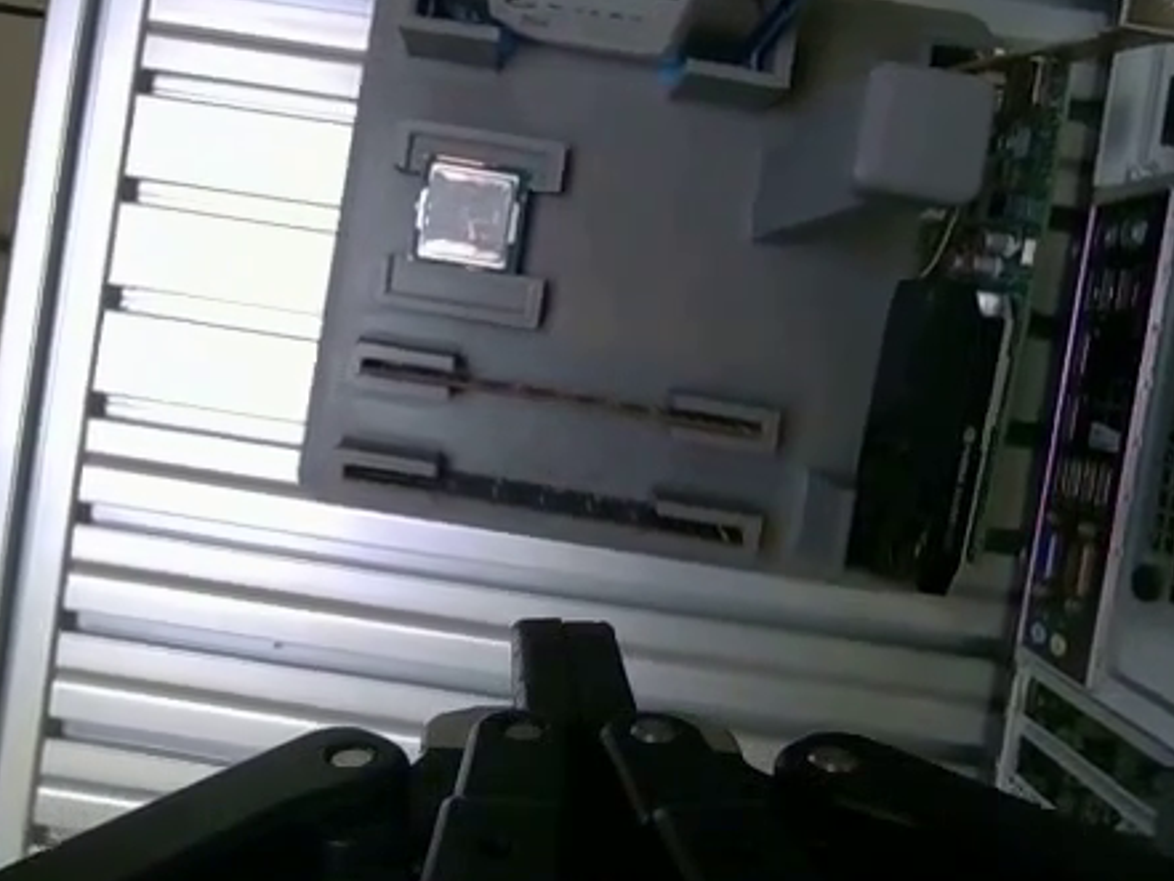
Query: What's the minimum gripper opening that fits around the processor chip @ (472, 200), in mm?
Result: About 35 mm
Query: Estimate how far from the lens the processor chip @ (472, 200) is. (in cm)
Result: About 35.7 cm
